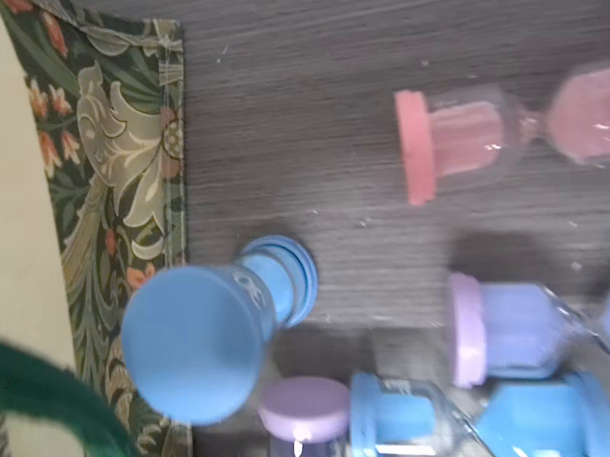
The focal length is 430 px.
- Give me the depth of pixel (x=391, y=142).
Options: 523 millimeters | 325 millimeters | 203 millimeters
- 203 millimeters
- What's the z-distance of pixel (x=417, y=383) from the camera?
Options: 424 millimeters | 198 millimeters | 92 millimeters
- 198 millimeters
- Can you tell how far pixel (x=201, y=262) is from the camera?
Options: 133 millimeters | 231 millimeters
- 231 millimeters
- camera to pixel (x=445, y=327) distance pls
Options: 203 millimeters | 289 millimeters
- 203 millimeters
